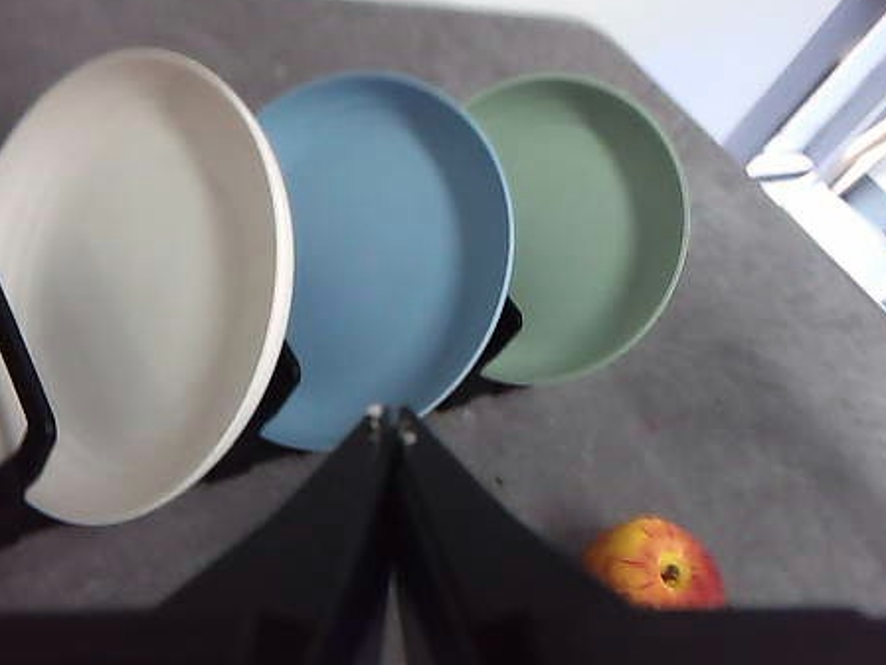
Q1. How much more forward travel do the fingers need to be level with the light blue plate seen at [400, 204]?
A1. 334 millimetres.

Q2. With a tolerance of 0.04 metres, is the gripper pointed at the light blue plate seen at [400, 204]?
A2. No

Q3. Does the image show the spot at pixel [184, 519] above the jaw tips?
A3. No.

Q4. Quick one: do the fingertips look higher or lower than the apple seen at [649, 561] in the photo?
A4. The fingertips are higher in the photo.

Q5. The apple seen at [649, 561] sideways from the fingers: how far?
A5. Around 131 millimetres right.

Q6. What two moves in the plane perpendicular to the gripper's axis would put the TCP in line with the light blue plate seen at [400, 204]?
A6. Move the gripper 5 millimetres right and 67 millimetres down.

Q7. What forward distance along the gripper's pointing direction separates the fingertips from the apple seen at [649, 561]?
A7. 259 millimetres ahead.

